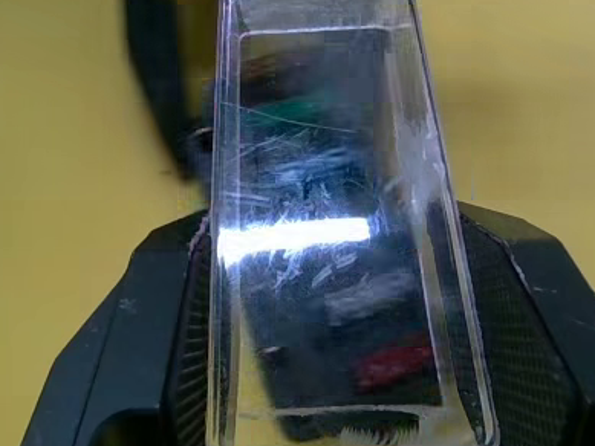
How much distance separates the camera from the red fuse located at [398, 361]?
About 0.087 meters

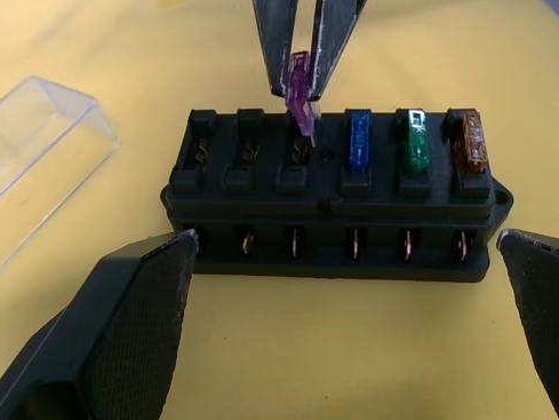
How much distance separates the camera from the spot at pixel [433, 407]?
About 0.115 meters

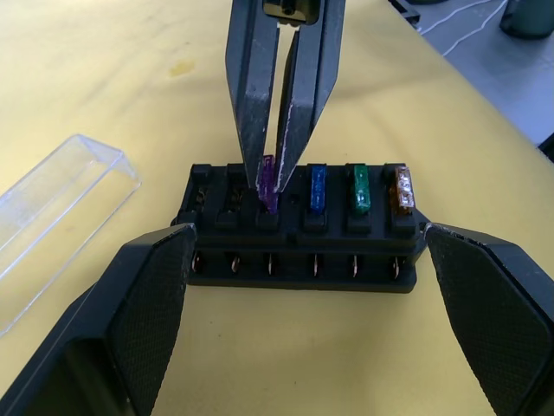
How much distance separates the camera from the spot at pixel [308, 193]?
About 0.136 meters

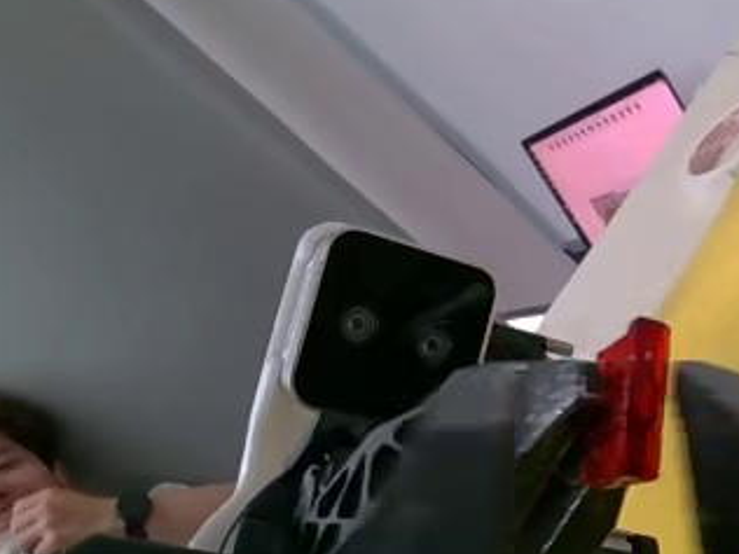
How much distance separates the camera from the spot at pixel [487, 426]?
About 0.079 meters

